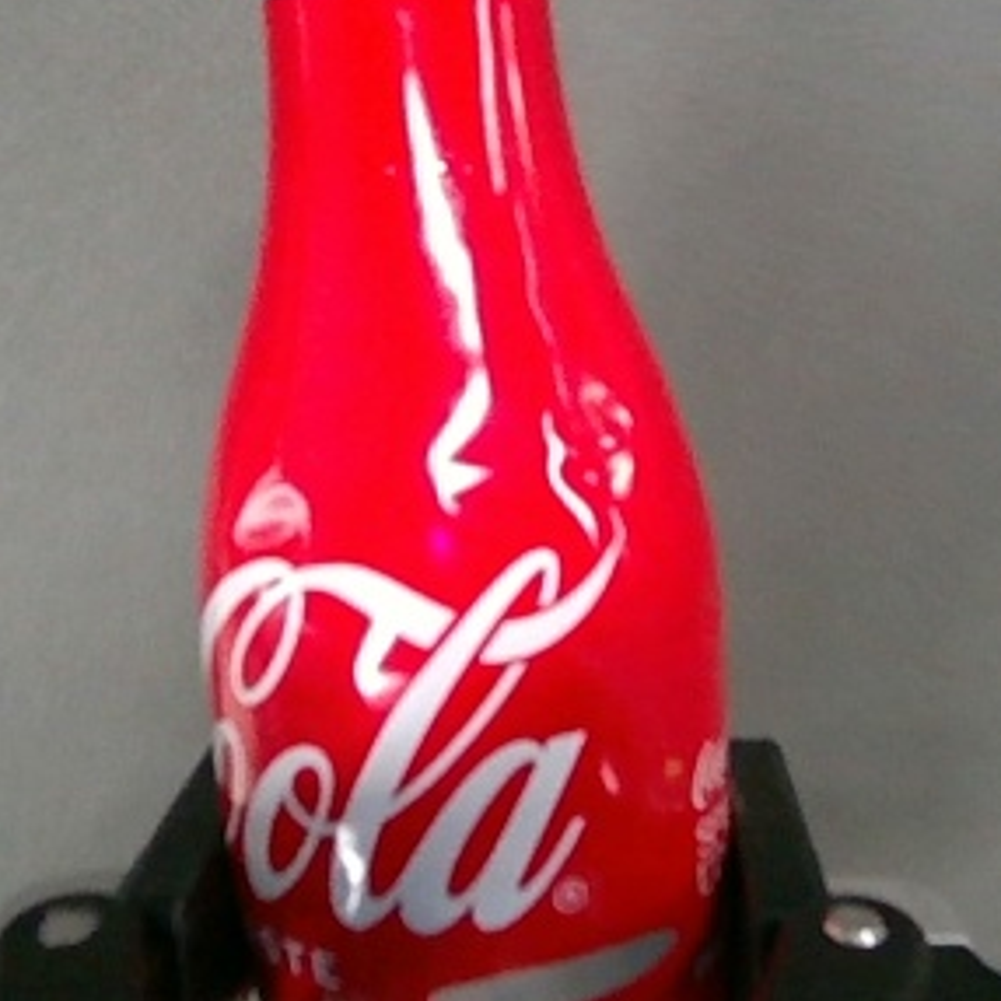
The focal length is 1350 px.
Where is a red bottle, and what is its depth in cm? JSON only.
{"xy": [460, 628], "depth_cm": 10.3}
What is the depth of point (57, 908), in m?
0.110
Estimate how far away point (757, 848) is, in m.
0.122
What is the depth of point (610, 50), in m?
0.229
